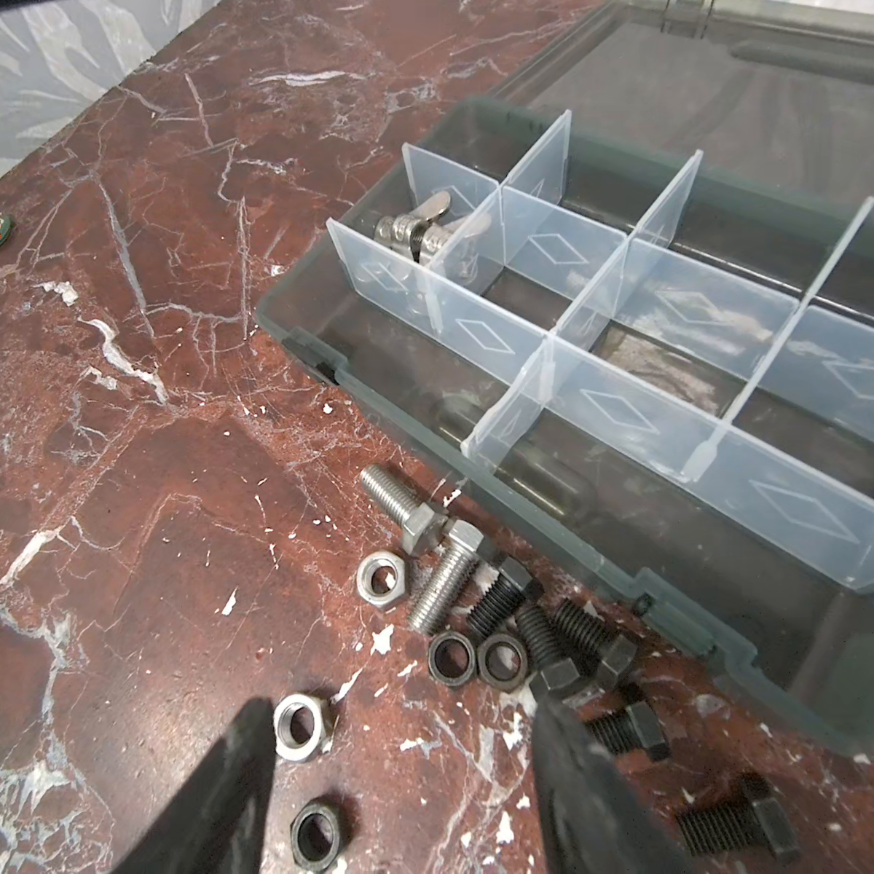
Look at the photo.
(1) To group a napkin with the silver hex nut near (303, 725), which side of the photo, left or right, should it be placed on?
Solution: Left.
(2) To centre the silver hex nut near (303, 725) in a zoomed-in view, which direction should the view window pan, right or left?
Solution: Left.
